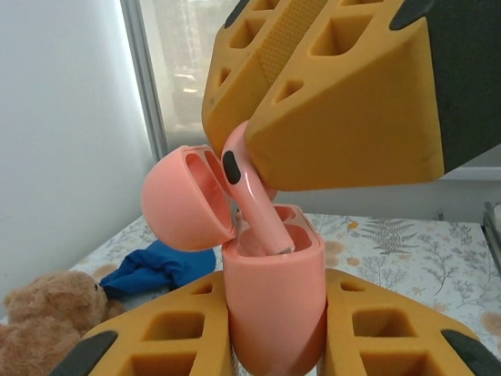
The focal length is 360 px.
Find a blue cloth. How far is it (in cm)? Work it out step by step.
Pixel: (156, 267)
Edge pixels: (106, 276), (214, 255)
Size in the image = √((214 − 106)² + (276 − 255)²) = 110 px
Real size ≈ 17.3 cm
Depth = focal length × real size / size in the image = 360 × 17.3 / 110 = 56.6 cm
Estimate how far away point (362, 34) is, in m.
0.065
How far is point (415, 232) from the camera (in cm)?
64.1
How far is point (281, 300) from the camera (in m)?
0.066
